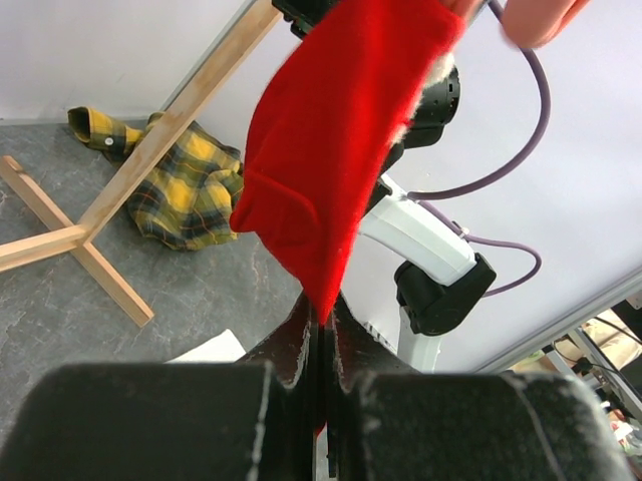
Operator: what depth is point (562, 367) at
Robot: 1061 millimetres.
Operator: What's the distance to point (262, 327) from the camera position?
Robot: 693 millimetres.
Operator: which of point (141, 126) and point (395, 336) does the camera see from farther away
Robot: Point (395, 336).
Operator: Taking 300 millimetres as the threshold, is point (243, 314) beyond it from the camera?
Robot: Yes.
